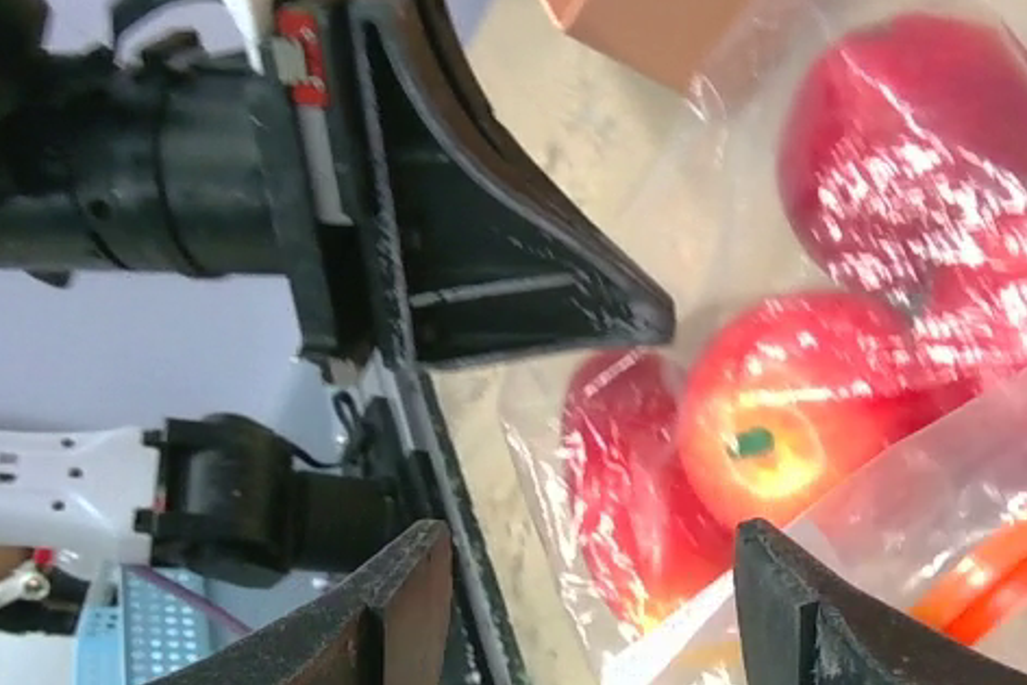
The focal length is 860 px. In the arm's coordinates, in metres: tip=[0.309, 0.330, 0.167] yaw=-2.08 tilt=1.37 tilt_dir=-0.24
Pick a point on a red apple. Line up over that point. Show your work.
Red apple: at (919, 127)
Where the gripper would land: (1022, 612)
Offset right in the picture ~ 0.029 m, after correcting for the viewing angle (in raw pixels, the point is left of the landing spot)
Offset up in the picture ~ 0.109 m
Picture right, in the arm's axes = (cos(yaw), sin(yaw)) = (cos(-2.08), sin(-2.08)) = (-0.487, -0.873)
Picture up, in the arm's axes = (-sin(yaw), cos(yaw)) = (0.873, -0.487)
Move = offset right * picture right + offset up * picture up = 0.029 * (-0.487, -0.873) + 0.109 * (0.873, -0.487) = (0.081, -0.078) m
Target = tip + move = (0.309, 0.330) + (0.081, -0.078) = (0.390, 0.252) m
Distance to move = sqrt(0.081**2 + (-0.078)**2) = 0.112 m
Lined up already (within 0.02 m)? 0.112 >= 0.02, so no
